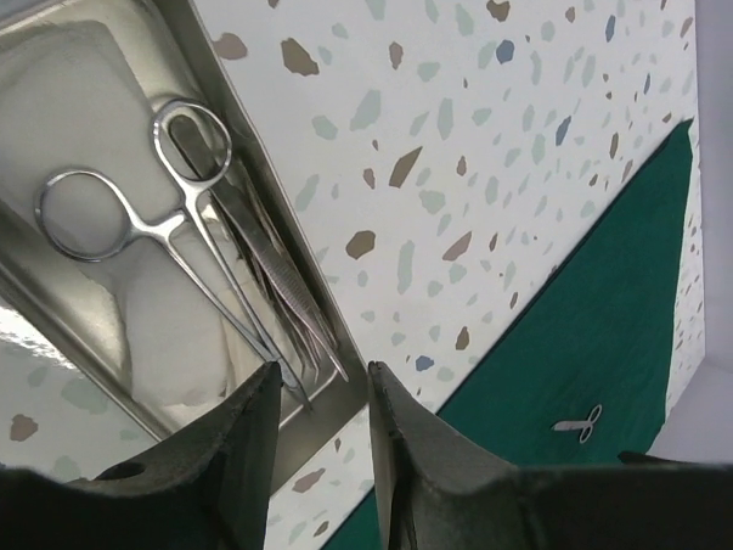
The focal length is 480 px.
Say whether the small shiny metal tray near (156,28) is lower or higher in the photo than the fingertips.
higher
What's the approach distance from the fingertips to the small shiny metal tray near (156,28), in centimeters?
about 8.1 cm
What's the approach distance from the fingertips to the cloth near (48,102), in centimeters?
about 5.0 cm
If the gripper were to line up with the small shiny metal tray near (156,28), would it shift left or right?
left
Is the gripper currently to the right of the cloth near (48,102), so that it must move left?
yes
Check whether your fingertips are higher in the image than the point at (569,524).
yes
